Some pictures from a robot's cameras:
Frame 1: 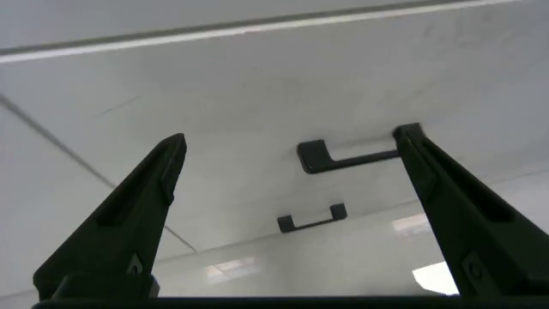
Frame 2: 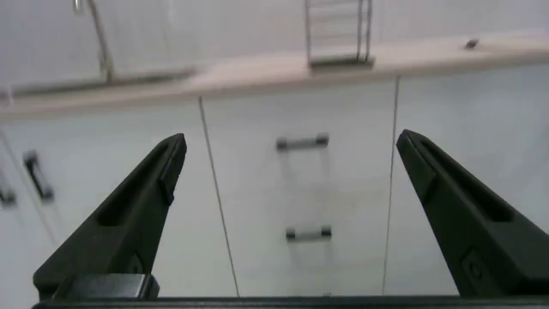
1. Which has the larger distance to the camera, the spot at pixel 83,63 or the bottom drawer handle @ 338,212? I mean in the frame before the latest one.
The bottom drawer handle @ 338,212.
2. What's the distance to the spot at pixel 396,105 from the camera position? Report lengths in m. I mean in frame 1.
0.211 m.
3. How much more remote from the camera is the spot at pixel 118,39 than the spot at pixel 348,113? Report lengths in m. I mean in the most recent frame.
0.465 m.
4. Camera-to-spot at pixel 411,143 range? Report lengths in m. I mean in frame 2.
0.118 m.
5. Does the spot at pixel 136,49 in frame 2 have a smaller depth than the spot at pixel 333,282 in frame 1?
No.
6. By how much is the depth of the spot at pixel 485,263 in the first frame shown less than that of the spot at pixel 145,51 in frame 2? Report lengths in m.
0.956 m.
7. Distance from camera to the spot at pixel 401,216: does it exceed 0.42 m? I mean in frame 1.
Yes.
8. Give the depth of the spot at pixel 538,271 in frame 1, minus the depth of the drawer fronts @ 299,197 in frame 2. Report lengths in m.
-0.549 m.
